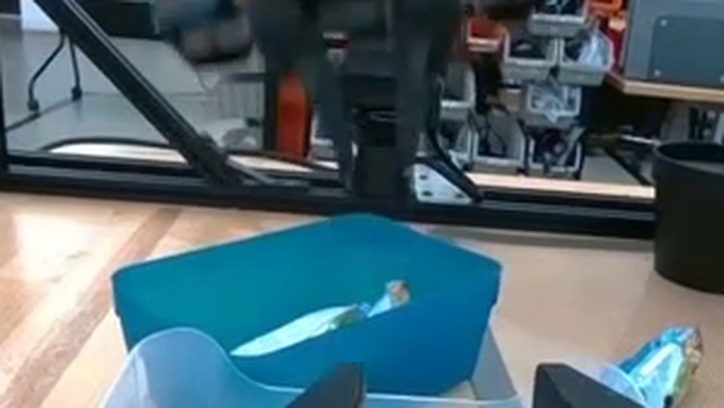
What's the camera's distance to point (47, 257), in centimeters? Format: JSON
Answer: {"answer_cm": 56.5}
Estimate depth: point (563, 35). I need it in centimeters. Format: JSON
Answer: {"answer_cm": 204.3}
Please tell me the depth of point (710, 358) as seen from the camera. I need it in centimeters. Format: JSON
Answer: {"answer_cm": 48.1}
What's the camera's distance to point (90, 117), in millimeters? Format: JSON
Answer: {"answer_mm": 3590}
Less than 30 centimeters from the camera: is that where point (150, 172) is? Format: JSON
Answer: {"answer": false}
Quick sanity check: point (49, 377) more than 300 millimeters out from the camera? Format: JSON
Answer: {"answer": true}
